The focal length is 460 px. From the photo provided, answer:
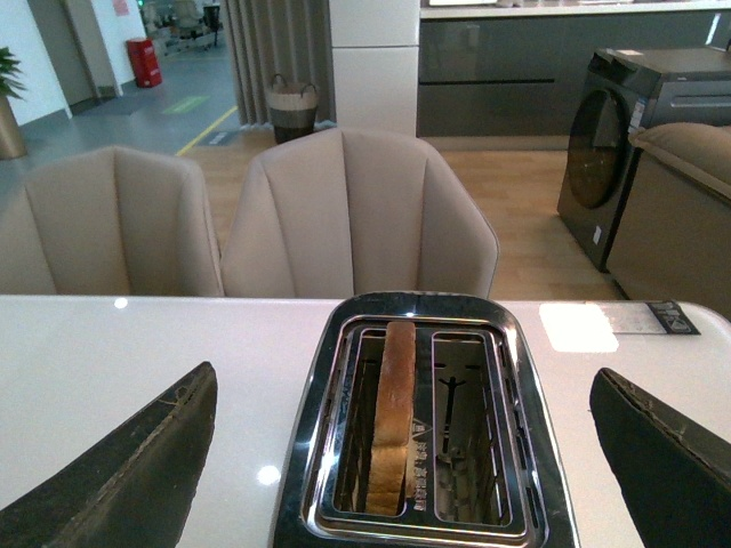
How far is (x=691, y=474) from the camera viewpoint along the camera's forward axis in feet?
0.24

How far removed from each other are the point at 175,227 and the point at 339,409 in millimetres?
624

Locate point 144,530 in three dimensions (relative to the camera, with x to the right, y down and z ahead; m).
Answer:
(-0.036, 0.041, 0.073)

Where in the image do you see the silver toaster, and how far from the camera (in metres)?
(525, 457), 0.254 metres

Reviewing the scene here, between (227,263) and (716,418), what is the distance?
70.8 centimetres

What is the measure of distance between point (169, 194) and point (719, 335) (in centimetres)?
88.5

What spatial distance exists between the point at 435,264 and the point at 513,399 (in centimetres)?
60.3

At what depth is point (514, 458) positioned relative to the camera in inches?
10.05

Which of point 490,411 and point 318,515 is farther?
point 490,411

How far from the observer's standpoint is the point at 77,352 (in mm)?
637

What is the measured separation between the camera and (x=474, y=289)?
85.9 cm

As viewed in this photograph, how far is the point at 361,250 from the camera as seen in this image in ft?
2.92

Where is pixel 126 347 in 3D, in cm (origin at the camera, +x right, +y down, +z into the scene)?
(-34.2, 9.8, 64.5)

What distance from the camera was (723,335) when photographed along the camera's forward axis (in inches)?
24.83

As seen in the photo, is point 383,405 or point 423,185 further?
point 423,185

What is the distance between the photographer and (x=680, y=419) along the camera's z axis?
0.08 m

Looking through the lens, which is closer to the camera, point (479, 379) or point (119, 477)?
point (119, 477)

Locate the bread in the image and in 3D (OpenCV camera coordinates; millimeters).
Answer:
[394,411], at (16, 71, 243)

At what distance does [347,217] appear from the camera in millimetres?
875
